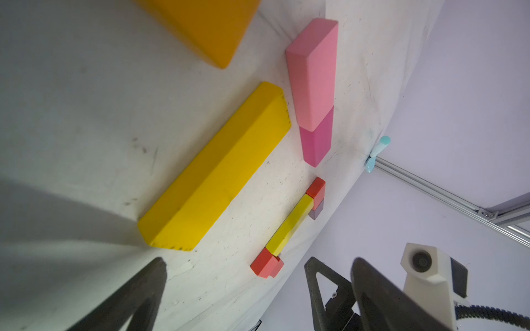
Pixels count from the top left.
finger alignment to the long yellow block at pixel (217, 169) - left by 19 mm / up by 47 mm
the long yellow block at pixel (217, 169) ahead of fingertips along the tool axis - 12 mm
